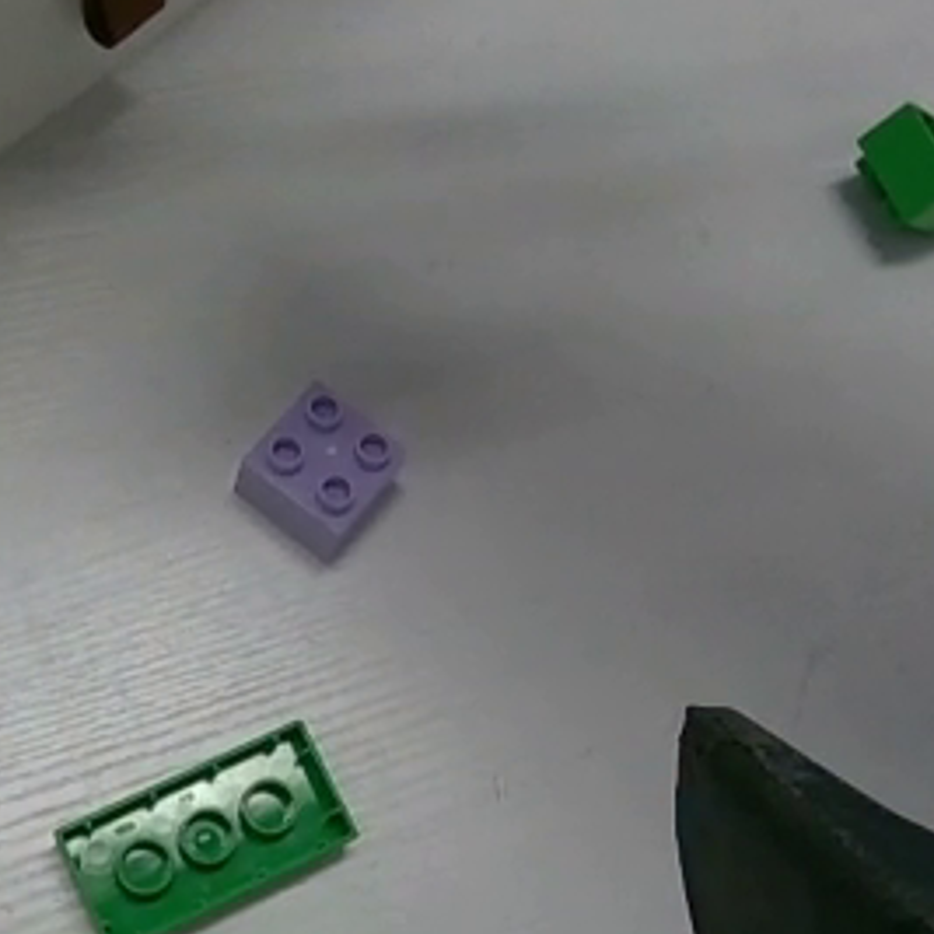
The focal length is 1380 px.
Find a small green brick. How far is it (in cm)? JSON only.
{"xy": [246, 820], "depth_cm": 32.1}
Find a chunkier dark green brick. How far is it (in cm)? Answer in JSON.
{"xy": [918, 162], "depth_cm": 41.3}
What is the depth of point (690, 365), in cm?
40.4
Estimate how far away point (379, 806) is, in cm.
34.0
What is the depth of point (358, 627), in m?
0.355
